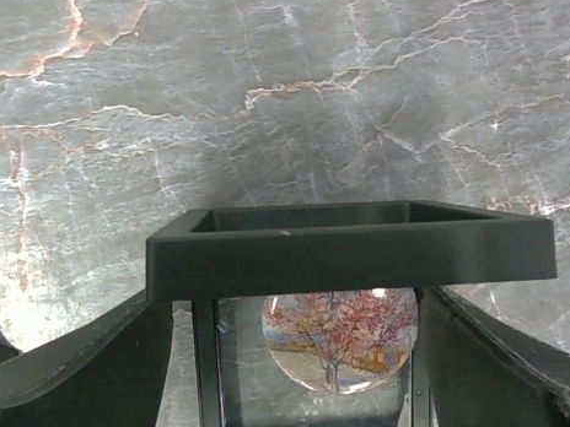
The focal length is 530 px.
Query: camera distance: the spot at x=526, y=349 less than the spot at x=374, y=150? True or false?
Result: true
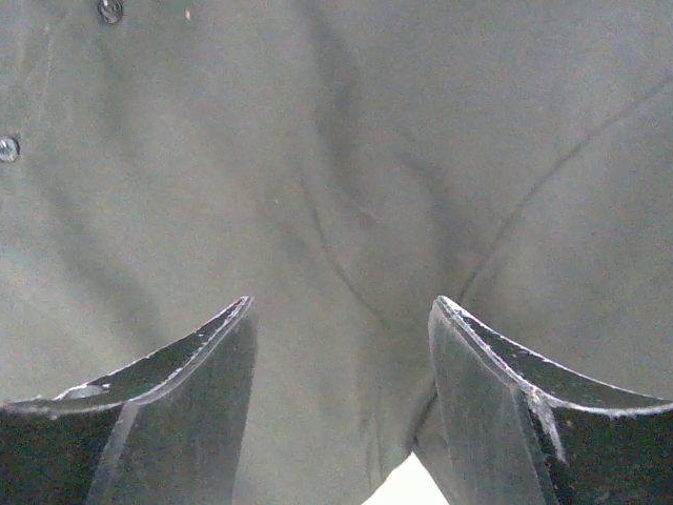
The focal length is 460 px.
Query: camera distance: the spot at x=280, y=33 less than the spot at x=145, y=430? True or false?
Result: false
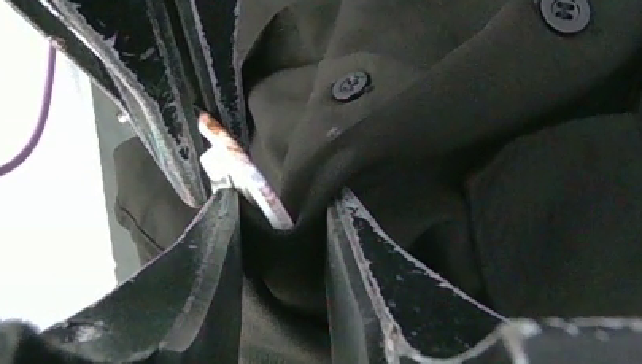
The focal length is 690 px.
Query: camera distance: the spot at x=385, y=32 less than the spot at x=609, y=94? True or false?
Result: false
